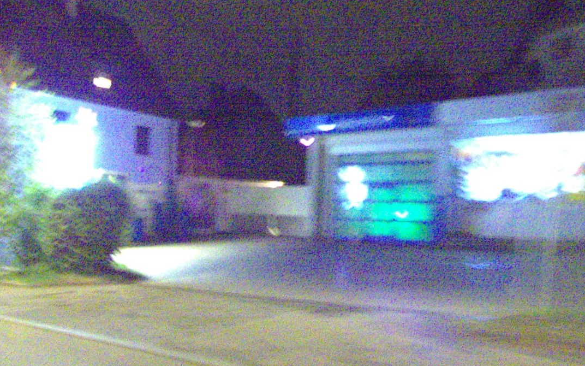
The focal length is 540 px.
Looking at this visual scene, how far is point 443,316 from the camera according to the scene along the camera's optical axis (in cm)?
823

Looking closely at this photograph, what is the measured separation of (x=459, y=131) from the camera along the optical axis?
1817cm

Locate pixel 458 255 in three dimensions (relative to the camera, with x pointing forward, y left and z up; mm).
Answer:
(14730, -4296, -1873)

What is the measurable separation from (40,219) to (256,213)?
1044 cm

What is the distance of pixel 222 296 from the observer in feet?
35.4

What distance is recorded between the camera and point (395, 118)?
18049 millimetres

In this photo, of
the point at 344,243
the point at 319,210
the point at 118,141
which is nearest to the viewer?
the point at 344,243

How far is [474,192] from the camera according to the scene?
1796cm

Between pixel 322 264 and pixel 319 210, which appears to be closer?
pixel 322 264

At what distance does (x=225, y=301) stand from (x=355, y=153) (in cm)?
1157

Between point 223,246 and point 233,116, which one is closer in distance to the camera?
point 223,246

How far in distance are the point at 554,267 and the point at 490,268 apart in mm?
1318

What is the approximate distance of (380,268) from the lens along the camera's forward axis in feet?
44.2

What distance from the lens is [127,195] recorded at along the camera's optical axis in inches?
539

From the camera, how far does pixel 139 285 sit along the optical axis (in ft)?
40.7

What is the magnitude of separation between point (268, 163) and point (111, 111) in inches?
893

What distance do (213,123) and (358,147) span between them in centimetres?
3421

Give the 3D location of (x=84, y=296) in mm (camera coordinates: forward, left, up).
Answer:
(10775, 4301, -2292)

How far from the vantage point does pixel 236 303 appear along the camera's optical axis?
9739 millimetres

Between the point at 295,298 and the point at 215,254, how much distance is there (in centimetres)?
654

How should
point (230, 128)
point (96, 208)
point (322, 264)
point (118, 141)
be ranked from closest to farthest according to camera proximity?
1. point (96, 208)
2. point (322, 264)
3. point (118, 141)
4. point (230, 128)

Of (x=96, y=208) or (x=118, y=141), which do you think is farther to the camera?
(x=118, y=141)

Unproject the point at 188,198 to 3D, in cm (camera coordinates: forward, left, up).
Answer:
(2042, 395, -56)
